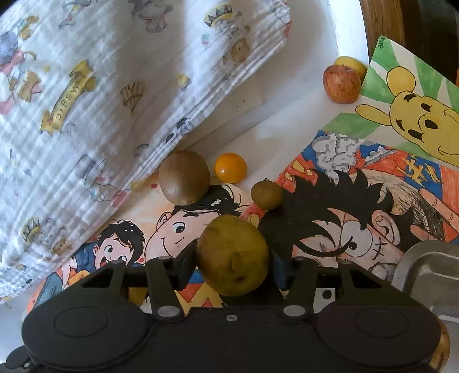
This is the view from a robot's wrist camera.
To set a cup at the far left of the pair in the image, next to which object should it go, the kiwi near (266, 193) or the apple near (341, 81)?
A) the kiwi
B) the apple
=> A
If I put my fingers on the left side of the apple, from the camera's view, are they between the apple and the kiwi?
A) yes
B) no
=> A
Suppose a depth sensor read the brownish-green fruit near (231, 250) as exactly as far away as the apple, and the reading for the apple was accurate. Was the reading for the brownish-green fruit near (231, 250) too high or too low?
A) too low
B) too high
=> B
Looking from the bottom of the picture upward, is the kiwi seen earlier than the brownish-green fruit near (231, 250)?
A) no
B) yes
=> A
